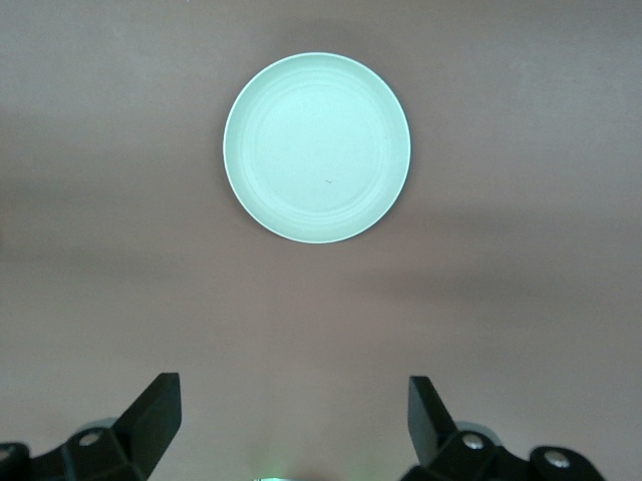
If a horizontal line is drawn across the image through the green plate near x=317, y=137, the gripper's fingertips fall below it.
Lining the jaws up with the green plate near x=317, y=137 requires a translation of 1 cm to the right and 15 cm up.
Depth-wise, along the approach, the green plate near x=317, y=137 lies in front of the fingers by 34 cm.
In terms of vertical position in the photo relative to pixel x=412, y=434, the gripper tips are further up.
